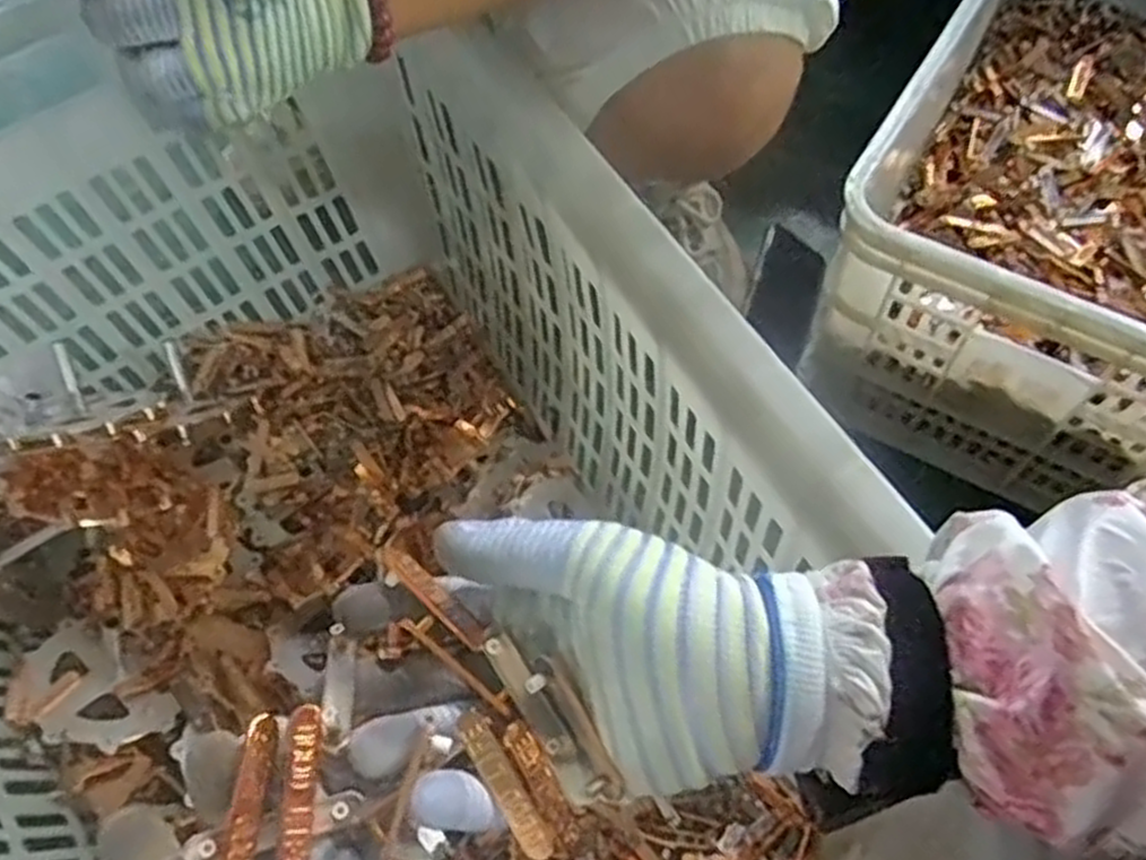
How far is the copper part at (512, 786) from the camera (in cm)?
30.8
